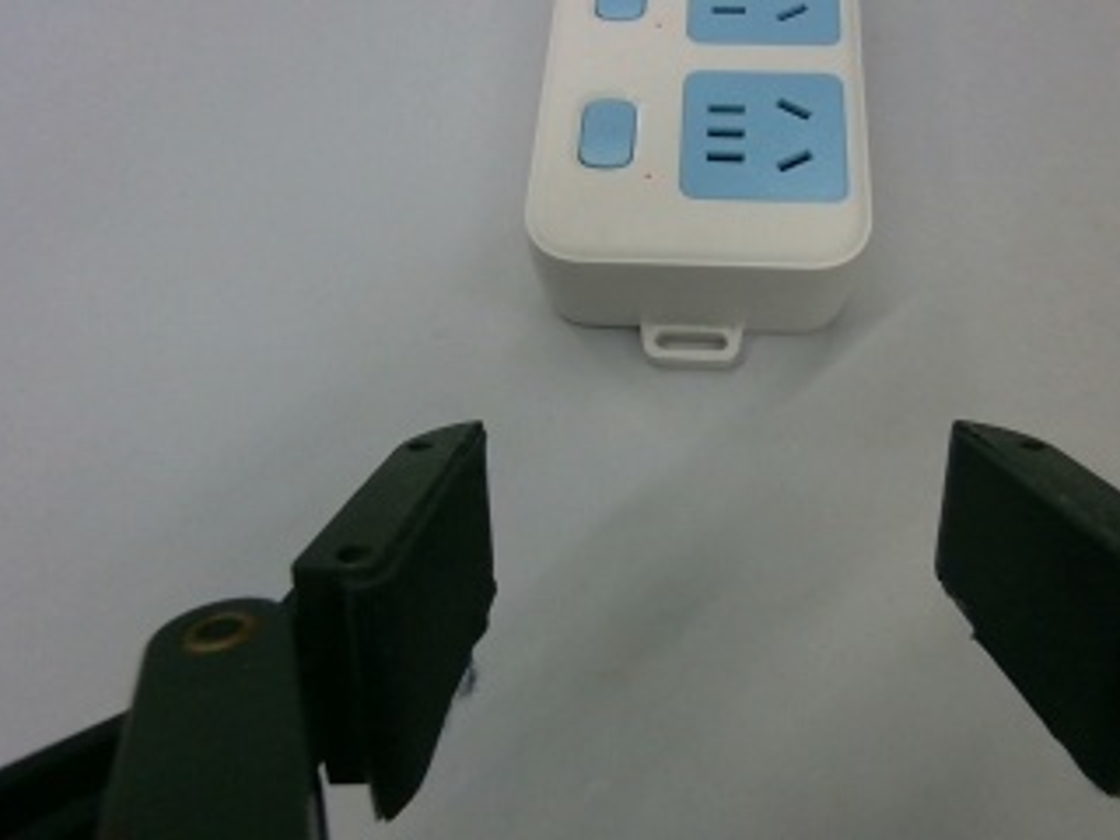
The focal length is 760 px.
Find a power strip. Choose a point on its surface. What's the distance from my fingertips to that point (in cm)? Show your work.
Where the fingertips would meet: at (719, 470), depth: about 11.4 cm
Power strip: at (698, 201), depth: about 15.6 cm
Ahead = object depth - fingertip depth = 15.6 - 11.4 = 4.2 cm
Right of the fingertips: about -0.1 cm
Down from the fingertips: about -5.2 cm
Straight-line distance = sqrt(ahead^2 + right^2 + down^2) = sqrt(4.2^2 + (-0.1)^2 + (-5.2)^2) = 6.7 cm
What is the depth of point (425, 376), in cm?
17.6
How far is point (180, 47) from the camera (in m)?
0.217
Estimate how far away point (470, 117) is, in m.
0.204
